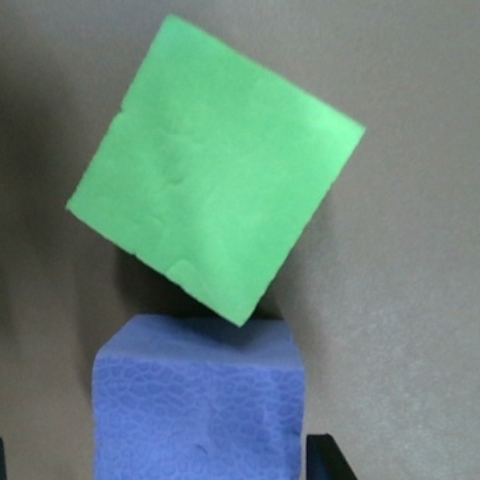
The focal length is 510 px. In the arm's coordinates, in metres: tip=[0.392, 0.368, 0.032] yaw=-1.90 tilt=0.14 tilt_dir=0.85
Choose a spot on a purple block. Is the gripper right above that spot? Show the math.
Purple block: pixel (201, 435)
Where the gripper would land: (157, 443)
Offset right in the picture ≈ 0.017 m
Offset up in the picture ≈ 0.013 m
Picture right, in the arm's axes = (cos(yaw), sin(yaw)) = (cos(-1.90), sin(-1.90)) = (-0.323, -0.946)
Picture up, in the arm's axes = (-sin(yaw), cos(yaw)) = (0.946, -0.323)
Move = offset right * picture right + offset up * picture up = 0.017 * (-0.323, -0.946) + 0.013 * (0.946, -0.323) = (0.007, -0.020) m
Target = tip + move = (0.392, 0.368) + (0.007, -0.020) = (0.399, 0.348) m
Distance to move = sqrt(0.007^2 + (-0.020)^2) = 0.021 m
Lined up (within 0.02 m)? 0.021 >= 0.02, so no
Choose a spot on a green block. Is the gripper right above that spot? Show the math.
Green block: pixel (214, 222)
Where the gripper would land: (157, 443)
Offset right in the picture ≈ 0.021 m
Offset up in the picture ≈ 0.071 m
Picture right, in the arm's axes = (cos(yaw), sin(yaw)) = (cos(-1.90), sin(-1.90)) = (-0.323, -0.946)
Picture up, in the arm's axes = (-sin(yaw), cos(yaw)) = (0.946, -0.323)
Move = offset right * picture right + offset up * picture up = 0.021 * (-0.323, -0.946) + 0.071 * (0.946, -0.323) = (0.060, -0.043) m
Target = tip + move = (0.392, 0.368) + (0.060, -0.043) = (0.452, 0.325) m
Distance to move = sqrt(0.060^2 + (-0.043)^2) = 0.074 m
Lined up (within 0.02 m)? 0.074 >= 0.02, so no
